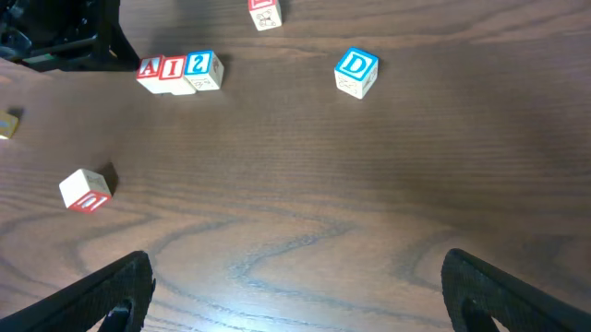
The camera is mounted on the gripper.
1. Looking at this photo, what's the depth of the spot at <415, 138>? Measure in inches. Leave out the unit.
10.6
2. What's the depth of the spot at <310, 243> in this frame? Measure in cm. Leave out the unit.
26.1
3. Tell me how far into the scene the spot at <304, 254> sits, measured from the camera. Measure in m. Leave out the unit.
0.259
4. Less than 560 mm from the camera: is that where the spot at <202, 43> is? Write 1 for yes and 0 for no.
1
